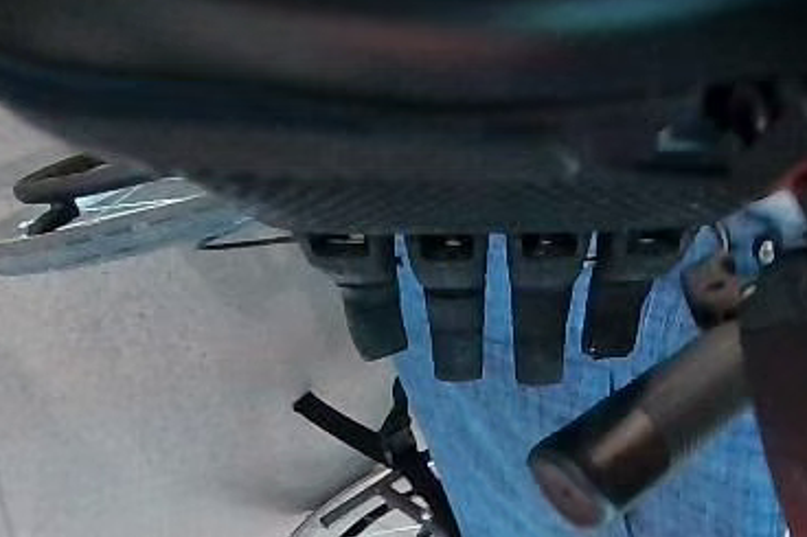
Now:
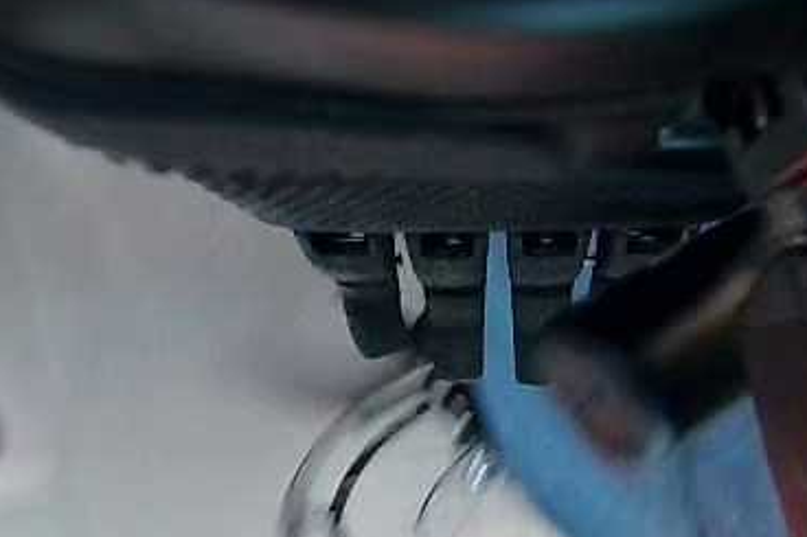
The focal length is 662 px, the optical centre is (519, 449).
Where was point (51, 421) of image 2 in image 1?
out of view
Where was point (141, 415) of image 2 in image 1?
[109, 536]
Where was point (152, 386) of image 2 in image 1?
[120, 508]
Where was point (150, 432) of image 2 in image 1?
out of view
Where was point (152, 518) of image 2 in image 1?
out of view
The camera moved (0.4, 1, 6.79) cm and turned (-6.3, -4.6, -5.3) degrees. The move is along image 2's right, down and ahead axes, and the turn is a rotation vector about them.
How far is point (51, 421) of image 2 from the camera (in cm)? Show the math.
Same point in image 1: out of view, so can't triangulate
Depth by eye ≈ 64.7 cm
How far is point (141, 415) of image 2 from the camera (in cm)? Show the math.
Same point in image 1: (109, 536)
Lens distortion: small
Without the rotation = (109, 536) rotated by (6.3, 4.6, 5.3) degrees = (178, 427)
Shift in x = 178 - 141 = 37 px
Pixels from centre = 178 - 519 = -341 px
Depth = (focal length × move right - pixels from centre × move ahead) / shift = (662 × 0.4 - (-341) × 6.79) / 37 = (264.8 - (-2315.39)) / 37 = 2580.19 / 37 = 69.7 cm
